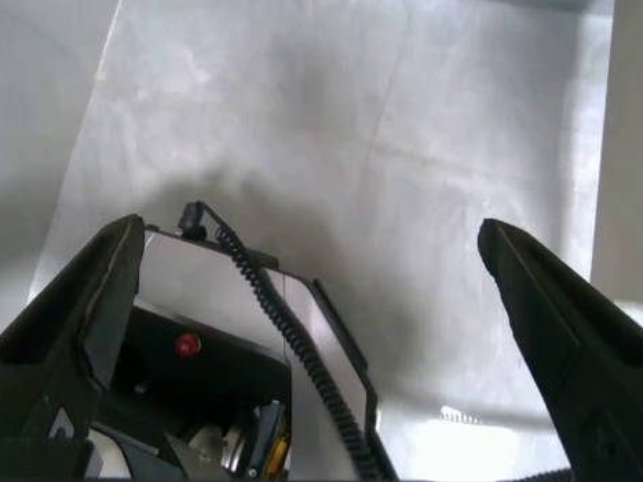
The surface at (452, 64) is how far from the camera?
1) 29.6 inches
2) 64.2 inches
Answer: 1) 29.6 inches
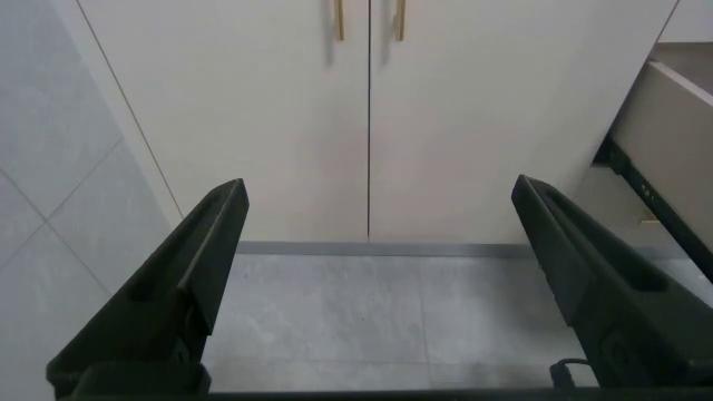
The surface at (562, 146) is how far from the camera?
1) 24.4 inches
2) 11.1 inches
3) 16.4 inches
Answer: 1) 24.4 inches
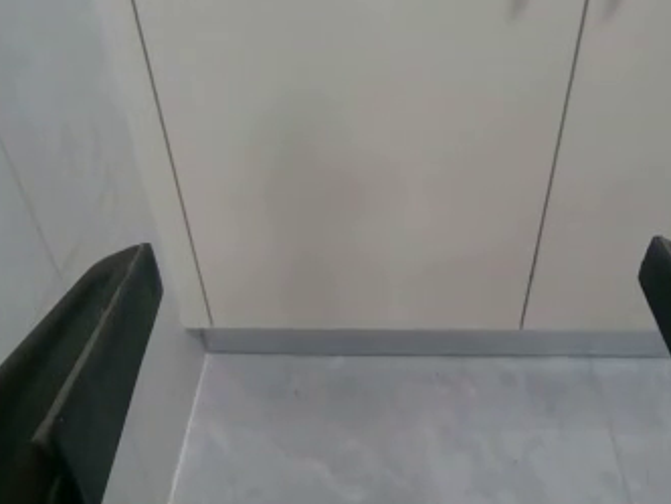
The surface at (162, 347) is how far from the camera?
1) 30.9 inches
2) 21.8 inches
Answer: 1) 30.9 inches
